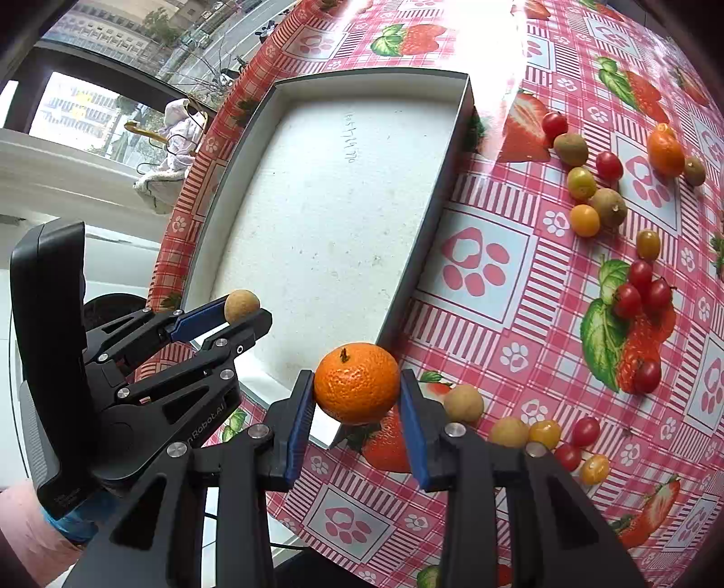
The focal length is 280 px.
What is the position of the mandarin in m, measured from the camera along the axes x right, y down, z forward?
(0.001, 0.028, 0.102)
